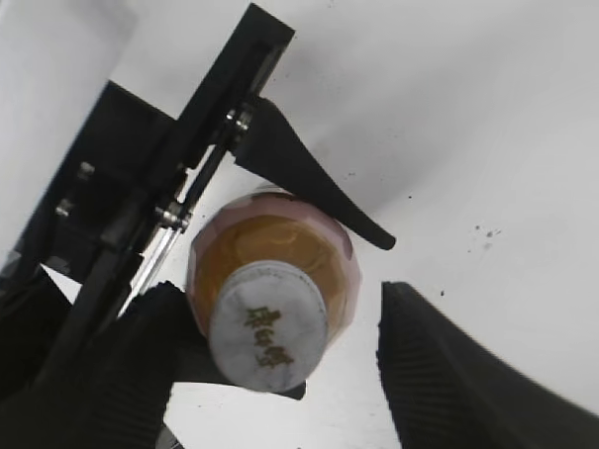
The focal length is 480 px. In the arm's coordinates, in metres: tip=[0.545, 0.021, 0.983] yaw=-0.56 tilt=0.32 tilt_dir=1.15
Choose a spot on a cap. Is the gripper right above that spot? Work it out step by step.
Cap: at (267, 329)
Going straight down, the gripper lands at: (279, 320)
Gap right in the image ≈ -0.002 m
Gap up in the image ≈ 0.003 m
Image right, in the arm's axes = (cos(yaw), sin(yaw)) = (cos(-0.56), sin(-0.56)) = (0.847, -0.531)
Image up, in the arm's axes = (-sin(yaw), cos(yaw)) = (0.531, 0.847)
Move = gap right · image right + gap up · image up = -0.002 · (0.847, -0.531) + 0.003 · (0.531, 0.847) = (0.000, 0.004) m
Target = tip + move = (0.545, 0.021) + (0.000, 0.004) = (0.545, 0.025) m
Distance to move = √(0.000² + 0.004²) = 0.004 m
Lined up (within 0.02 m)? 0.004 < 0.02, so yes
